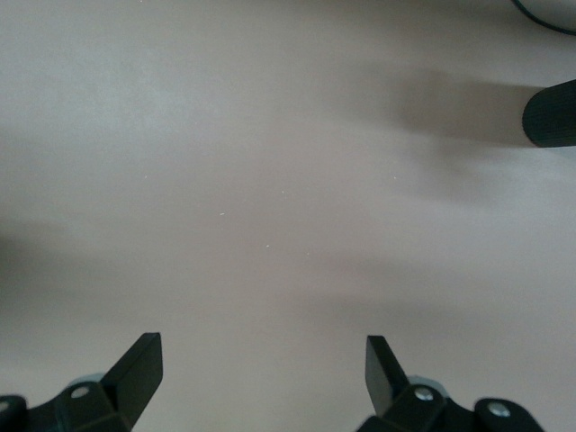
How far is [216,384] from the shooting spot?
1.947 feet

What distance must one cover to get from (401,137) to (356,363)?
388 mm

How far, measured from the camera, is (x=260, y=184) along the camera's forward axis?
55.2 cm

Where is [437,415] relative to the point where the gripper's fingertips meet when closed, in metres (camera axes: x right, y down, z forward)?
(0.052, -0.005, -0.068)

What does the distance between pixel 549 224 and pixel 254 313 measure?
52.1 centimetres

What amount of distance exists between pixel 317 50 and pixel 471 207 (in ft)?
1.162

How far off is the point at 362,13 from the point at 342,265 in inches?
15.44

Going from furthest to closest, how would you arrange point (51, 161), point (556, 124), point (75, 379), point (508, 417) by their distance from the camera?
point (75, 379) → point (51, 161) → point (556, 124) → point (508, 417)

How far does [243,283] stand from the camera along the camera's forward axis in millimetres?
572

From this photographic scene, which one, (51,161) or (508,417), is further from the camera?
(51,161)

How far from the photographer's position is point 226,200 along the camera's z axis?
1.811 ft

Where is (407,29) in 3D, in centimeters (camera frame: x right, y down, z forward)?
(18.0, -29.0, 53.2)

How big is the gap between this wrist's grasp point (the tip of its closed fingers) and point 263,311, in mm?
429

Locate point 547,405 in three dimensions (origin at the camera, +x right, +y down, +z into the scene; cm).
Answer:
(47.0, 34.3, 63.1)

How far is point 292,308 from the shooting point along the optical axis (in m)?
0.582

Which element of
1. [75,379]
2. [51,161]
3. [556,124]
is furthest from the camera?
[75,379]

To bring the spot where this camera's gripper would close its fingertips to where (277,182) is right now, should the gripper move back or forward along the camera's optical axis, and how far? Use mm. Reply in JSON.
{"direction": "forward", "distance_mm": 389}

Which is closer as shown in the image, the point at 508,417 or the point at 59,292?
the point at 508,417

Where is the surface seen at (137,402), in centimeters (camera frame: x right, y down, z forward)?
(-5.7, 6.9, 12.8)

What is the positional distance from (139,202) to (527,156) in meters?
0.634

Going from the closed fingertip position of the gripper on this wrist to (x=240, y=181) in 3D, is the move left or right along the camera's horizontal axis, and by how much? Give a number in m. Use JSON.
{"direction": "left", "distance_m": 0.067}

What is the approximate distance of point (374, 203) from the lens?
56.5 cm

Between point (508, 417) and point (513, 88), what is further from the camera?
point (513, 88)

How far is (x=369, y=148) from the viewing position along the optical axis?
553 millimetres

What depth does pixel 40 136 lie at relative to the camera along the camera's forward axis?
0.525m

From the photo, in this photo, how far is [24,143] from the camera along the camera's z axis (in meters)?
0.525

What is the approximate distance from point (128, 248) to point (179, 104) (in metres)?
0.241
